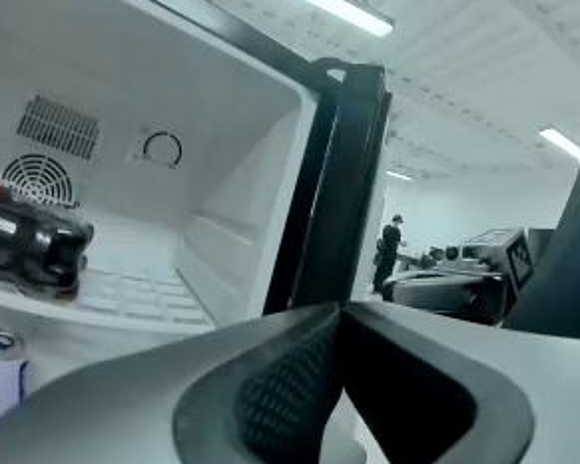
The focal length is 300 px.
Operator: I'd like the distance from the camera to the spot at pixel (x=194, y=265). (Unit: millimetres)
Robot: 416 mm
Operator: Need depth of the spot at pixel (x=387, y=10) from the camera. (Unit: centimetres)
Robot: 195.4 cm
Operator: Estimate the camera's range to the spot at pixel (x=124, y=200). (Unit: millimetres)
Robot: 428 mm
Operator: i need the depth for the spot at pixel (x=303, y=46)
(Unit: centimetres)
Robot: 299.3 cm
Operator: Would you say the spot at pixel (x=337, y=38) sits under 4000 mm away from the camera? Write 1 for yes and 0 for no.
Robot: 1
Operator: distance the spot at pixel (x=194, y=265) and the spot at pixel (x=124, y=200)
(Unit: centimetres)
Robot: 14.6 cm
